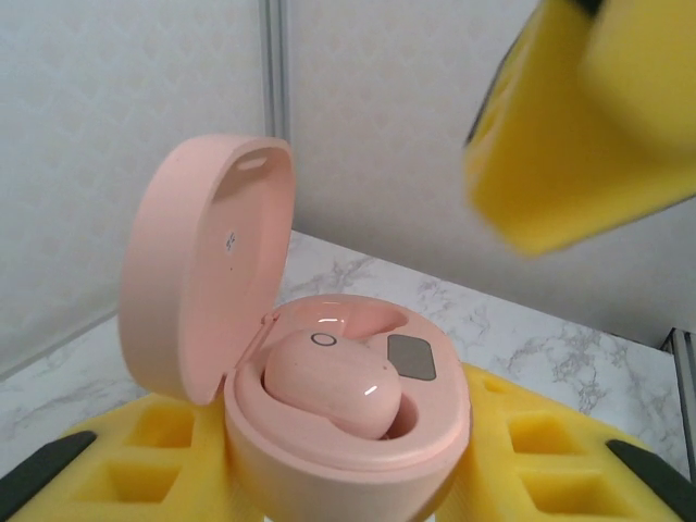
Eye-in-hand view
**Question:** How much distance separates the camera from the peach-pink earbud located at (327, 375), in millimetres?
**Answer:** 59 millimetres

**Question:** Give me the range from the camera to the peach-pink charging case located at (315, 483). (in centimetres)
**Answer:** 5 centimetres

